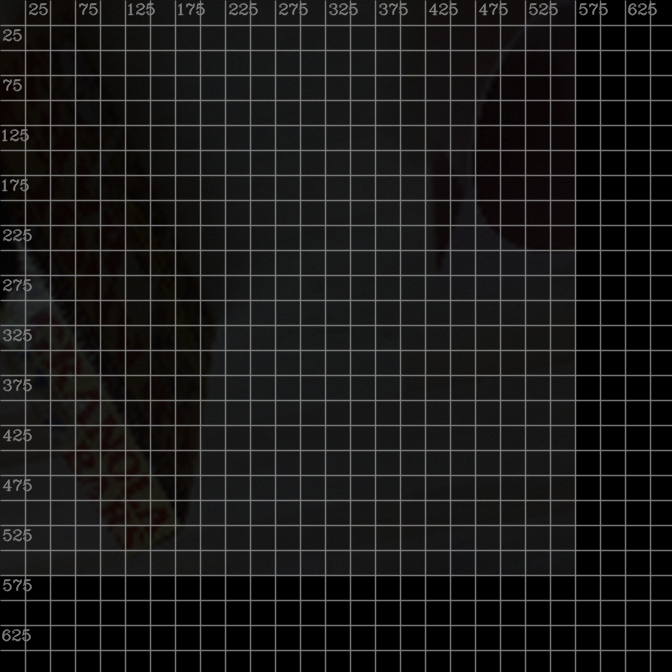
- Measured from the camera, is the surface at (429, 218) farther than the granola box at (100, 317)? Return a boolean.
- true
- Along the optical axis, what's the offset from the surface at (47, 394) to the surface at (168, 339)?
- 5.4 centimeters
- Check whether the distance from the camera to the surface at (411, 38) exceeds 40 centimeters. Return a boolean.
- false
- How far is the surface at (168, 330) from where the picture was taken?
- 26.4 centimeters
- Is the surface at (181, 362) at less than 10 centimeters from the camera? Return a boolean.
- false
